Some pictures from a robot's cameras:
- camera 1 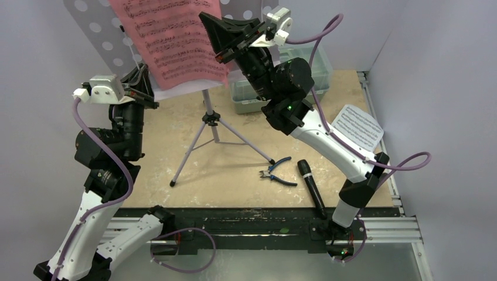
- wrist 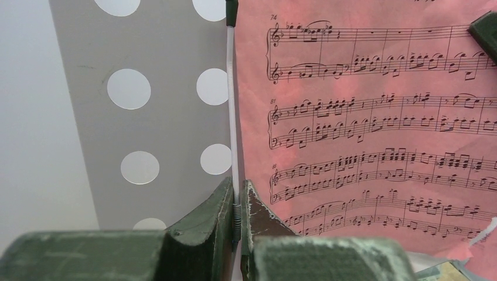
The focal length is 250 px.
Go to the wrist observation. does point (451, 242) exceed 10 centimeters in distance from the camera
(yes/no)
yes
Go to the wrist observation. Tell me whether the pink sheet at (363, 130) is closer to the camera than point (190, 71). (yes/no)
no
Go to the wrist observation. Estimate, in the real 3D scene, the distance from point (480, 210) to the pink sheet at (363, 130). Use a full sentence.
Point (480, 210) and the pink sheet at (363, 130) sit about 11.0 centimeters from each other.
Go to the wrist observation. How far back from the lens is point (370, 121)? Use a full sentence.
Looking through the camera, point (370, 121) is about 18.0 centimeters away.
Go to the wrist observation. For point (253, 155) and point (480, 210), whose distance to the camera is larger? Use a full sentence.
In terms of distance to the camera, between point (253, 155) and point (480, 210) the larger belongs to point (480, 210).
